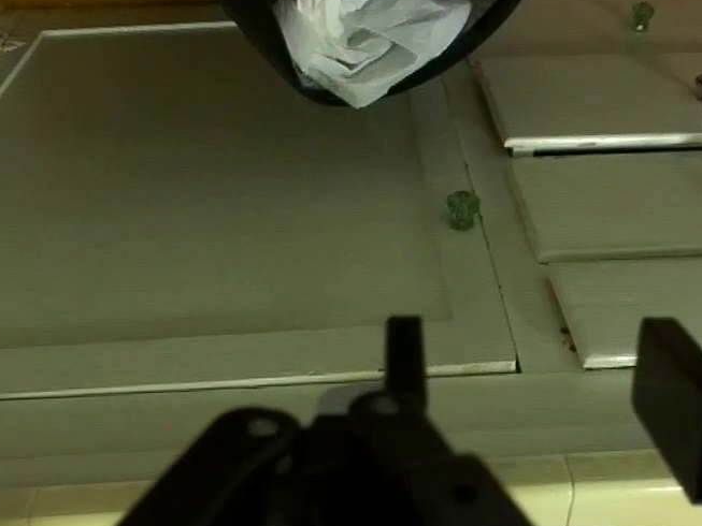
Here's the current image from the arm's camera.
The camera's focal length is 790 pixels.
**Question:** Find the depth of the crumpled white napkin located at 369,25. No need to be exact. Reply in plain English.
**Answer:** The crumpled white napkin located at 369,25 sits about 23 inches away.

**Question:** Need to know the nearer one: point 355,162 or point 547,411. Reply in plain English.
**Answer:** Point 547,411, it seems.

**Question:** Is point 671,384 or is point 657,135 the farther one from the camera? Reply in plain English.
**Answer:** Point 657,135, it's more distant.

